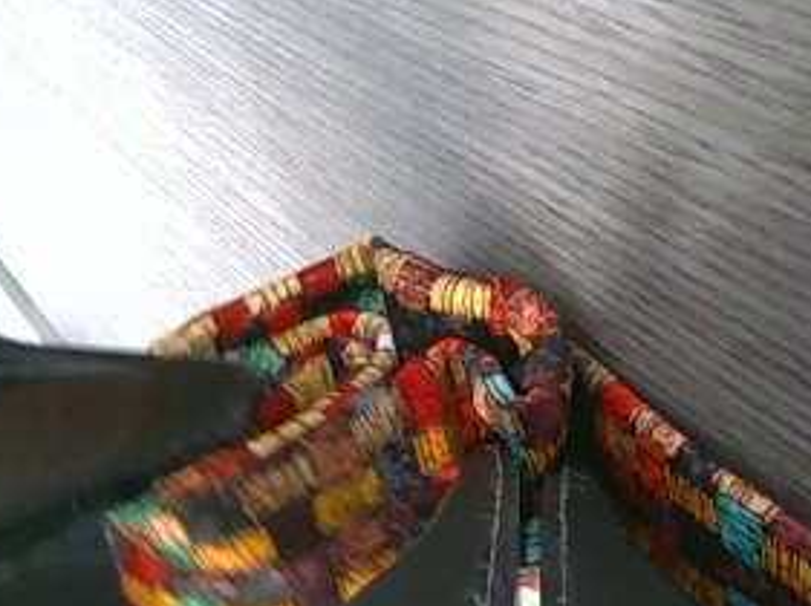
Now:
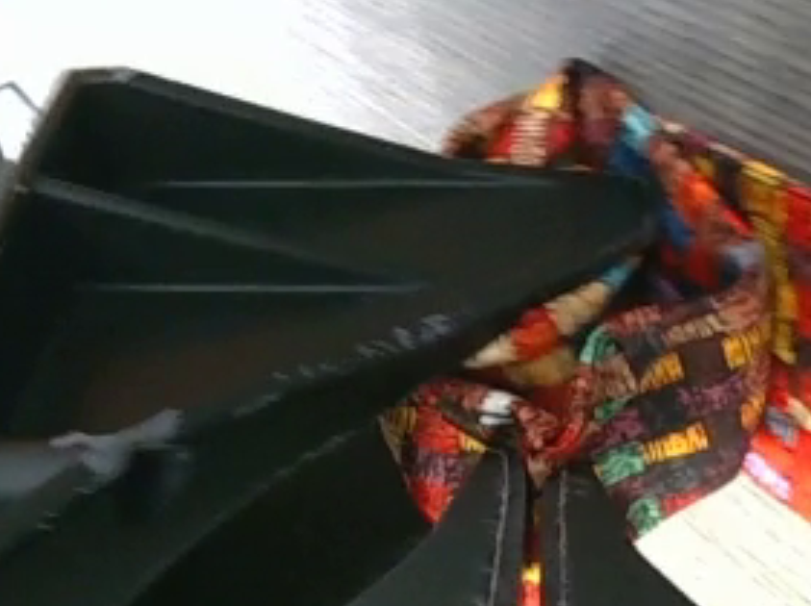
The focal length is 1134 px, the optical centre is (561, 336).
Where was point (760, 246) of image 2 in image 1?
moved
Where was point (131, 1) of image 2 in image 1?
[55, 116]
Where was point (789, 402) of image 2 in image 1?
out of view
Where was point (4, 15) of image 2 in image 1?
out of view
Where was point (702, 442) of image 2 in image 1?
moved
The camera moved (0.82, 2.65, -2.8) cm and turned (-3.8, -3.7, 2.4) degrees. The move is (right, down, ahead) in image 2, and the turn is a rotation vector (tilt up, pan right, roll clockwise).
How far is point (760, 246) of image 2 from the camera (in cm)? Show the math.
Match in image 1: it moved, so can't triangulate
Estimated depth ≈ 14.7 cm
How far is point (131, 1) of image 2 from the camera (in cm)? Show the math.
Match in image 1: (55, 116)
Lens distortion: small
Without the rotation = (55, 116) rotated by (3.8, 3.7, -2.4) degrees = (124, 64)
Disparity in y = 64 - 1 = 63 px
Pixels from centre = 64 - 336 = -272 px
Depth = (focal length × move down - pixels from centre × move ahead) / disparity = (1134 × 2.65 - (-272) × (-2.8)) / 63 = (3005.1 - 761.6) / 63 = 2243.5 / 63 = 35.6 cm
